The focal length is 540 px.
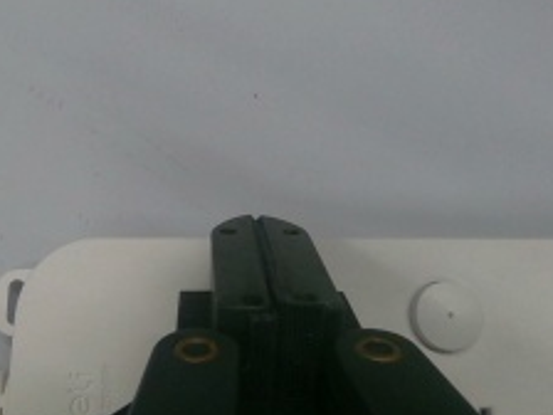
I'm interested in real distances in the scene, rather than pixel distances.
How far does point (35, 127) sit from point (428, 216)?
11.4 cm

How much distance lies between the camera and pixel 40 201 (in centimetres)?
14.0

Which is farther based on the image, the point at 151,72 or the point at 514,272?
the point at 151,72

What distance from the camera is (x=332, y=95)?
165 millimetres

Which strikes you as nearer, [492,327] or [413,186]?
[492,327]

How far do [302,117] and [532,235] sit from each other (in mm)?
73

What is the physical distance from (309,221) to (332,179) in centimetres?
1.4

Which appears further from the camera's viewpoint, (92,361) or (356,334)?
(92,361)

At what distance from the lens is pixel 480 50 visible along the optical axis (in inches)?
7.05

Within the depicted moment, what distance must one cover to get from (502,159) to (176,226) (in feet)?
0.321

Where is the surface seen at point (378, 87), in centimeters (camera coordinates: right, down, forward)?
(3.0, -3.6, 16.9)

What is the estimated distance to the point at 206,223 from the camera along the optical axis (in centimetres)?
14.7

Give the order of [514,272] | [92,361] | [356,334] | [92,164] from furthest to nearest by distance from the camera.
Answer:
[92,164]
[514,272]
[92,361]
[356,334]

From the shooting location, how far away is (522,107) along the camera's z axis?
176 millimetres

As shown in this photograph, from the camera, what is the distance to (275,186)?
154mm

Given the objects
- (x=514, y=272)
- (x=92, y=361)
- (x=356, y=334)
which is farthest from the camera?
(x=514, y=272)

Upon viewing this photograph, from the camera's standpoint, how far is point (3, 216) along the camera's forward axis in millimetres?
137

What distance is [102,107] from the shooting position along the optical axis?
5.94 inches

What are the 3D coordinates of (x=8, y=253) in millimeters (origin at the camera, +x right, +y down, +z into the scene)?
(-71, 12, 134)

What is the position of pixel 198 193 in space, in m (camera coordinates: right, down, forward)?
(-0.022, -0.004, 0.149)

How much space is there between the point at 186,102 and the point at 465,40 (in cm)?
9.0

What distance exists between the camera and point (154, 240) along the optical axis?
11.2 centimetres
